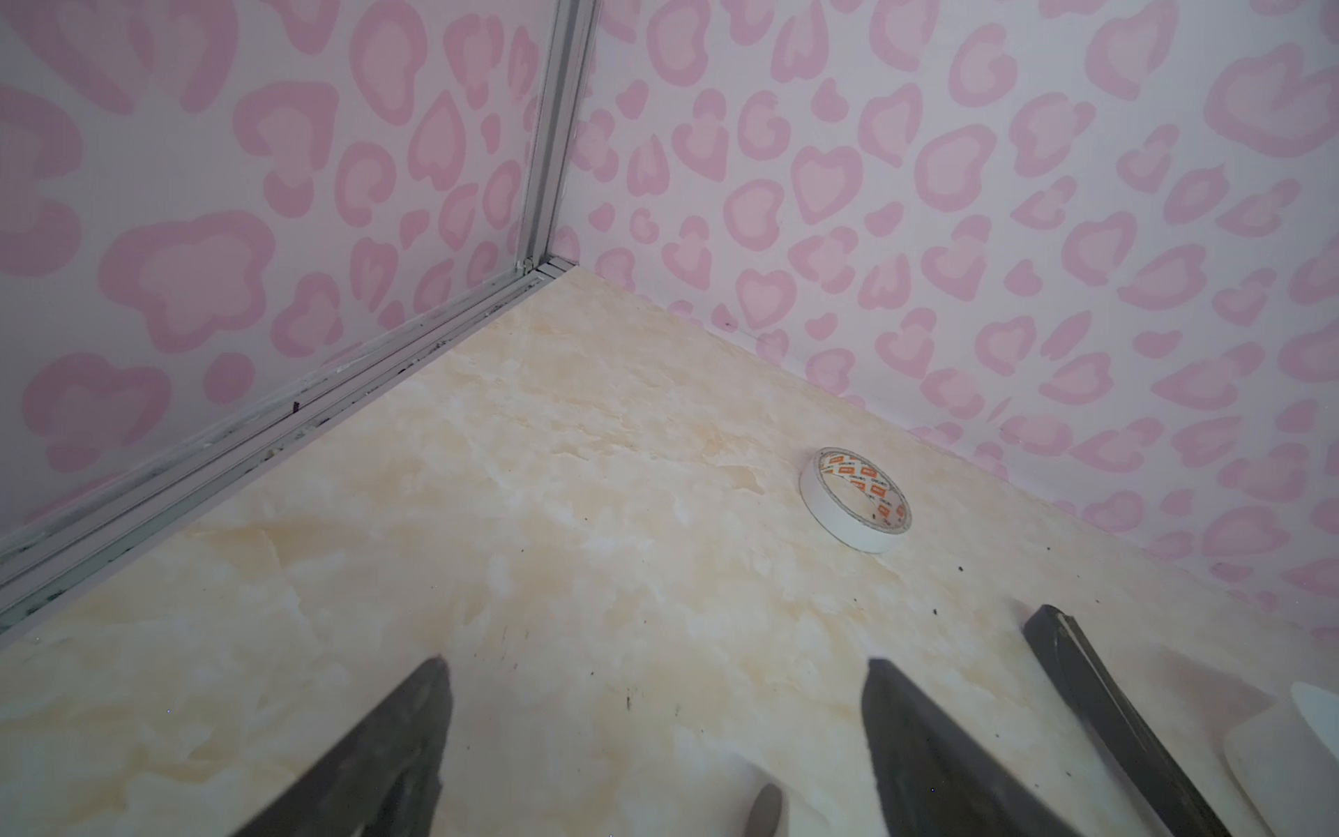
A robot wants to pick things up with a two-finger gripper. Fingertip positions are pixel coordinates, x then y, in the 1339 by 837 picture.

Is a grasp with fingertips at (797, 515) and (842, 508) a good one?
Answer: Yes

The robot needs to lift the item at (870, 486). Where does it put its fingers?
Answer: [[789, 456], [837, 484]]

